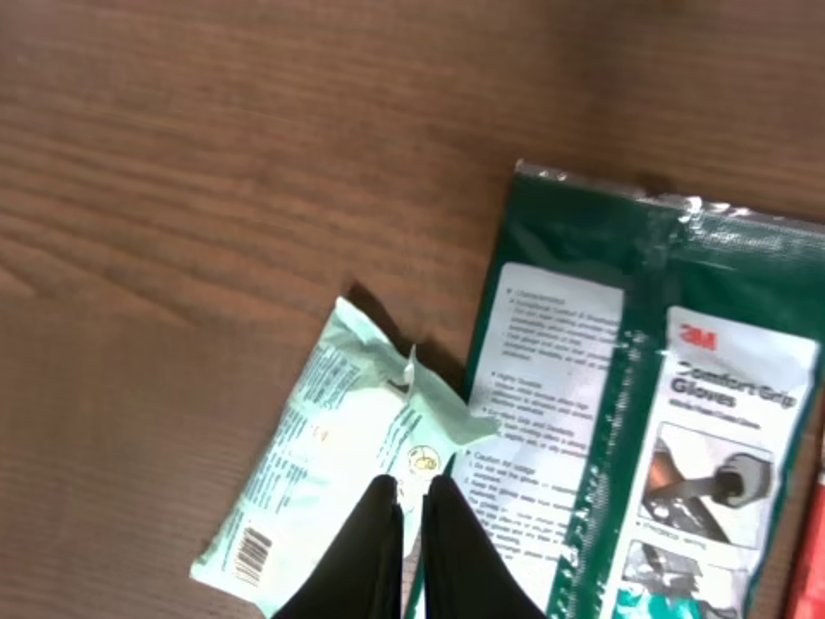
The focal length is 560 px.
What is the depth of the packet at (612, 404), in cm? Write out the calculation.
Physical size ~ 13.3 cm
Edges: (467, 373), (794, 445)
Size in the image = sqrt((794 - 467)**2 + (445 - 373)**2) = 335 px
Distance = focal length * physical size / size in the image = 560 * 13.3 / 335 = 22.2 cm
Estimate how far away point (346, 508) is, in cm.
21.3
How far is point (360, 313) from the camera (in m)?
0.241
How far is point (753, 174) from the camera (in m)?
0.241
